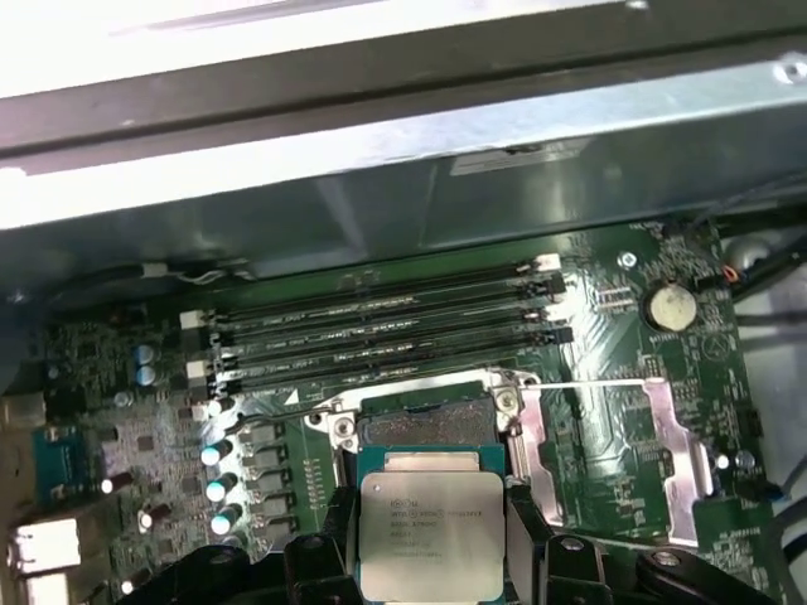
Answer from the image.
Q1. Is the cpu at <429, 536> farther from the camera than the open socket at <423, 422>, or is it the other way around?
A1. open socket

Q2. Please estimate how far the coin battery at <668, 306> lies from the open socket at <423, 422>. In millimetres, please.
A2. 117

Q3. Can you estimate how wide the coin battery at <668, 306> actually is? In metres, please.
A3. 0.023

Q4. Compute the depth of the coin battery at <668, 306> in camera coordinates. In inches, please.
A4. 8.4

